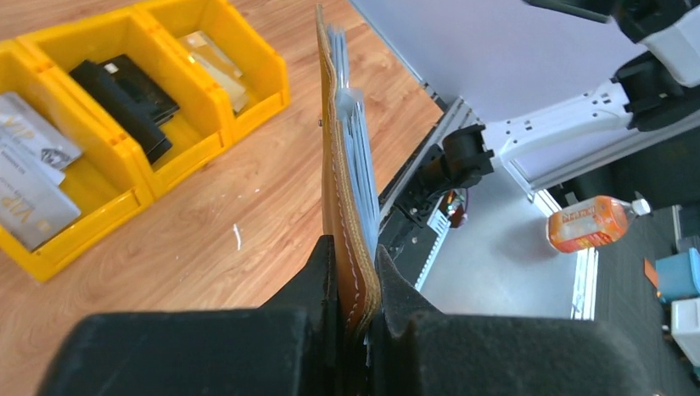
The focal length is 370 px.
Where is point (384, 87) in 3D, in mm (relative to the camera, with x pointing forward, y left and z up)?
(740, -70, 222)

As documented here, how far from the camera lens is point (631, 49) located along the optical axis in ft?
2.182

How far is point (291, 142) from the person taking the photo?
1.838ft

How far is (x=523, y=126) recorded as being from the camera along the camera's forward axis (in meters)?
0.550

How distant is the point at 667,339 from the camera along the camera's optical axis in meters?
3.118

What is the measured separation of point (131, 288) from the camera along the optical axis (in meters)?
0.377

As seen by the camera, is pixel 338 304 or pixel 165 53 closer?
pixel 338 304

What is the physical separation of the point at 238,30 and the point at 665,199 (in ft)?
8.506

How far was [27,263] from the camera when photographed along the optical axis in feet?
0.999

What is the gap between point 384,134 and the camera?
68.6 centimetres

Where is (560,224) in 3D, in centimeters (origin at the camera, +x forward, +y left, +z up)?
(85.5, -50.1, -6.3)

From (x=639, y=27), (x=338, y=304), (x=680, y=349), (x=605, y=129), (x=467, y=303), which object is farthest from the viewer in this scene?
(x=680, y=349)

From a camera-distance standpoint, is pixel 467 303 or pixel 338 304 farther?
pixel 467 303

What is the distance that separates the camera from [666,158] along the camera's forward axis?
2.270m

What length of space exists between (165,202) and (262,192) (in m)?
0.121

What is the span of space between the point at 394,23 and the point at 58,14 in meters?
0.641

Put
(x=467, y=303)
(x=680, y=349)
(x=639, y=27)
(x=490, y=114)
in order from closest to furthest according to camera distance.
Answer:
(x=639, y=27), (x=467, y=303), (x=490, y=114), (x=680, y=349)

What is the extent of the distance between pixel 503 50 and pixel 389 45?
256 millimetres

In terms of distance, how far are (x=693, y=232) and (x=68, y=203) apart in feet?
17.974

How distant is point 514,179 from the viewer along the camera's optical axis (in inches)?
35.20

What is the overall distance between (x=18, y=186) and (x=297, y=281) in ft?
1.238

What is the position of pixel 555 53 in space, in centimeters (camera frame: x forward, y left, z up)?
(73.5, -41.9, 29.5)

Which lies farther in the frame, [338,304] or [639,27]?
[639,27]
